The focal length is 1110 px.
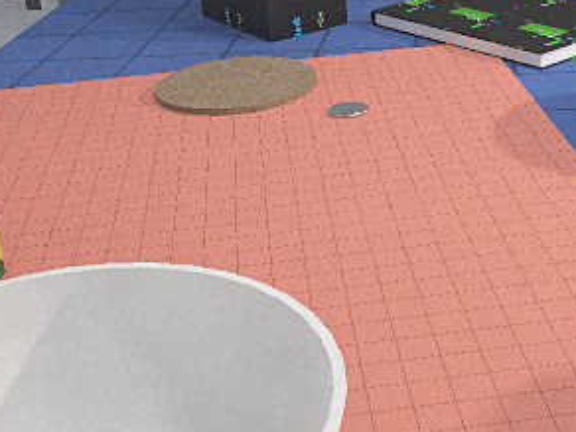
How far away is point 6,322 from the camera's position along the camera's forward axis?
0.327 meters

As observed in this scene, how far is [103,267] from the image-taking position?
1.082 feet

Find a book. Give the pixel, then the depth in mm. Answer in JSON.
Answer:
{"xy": [569, 6], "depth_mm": 688}

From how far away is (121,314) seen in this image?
13.01 inches

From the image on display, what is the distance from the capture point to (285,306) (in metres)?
0.300
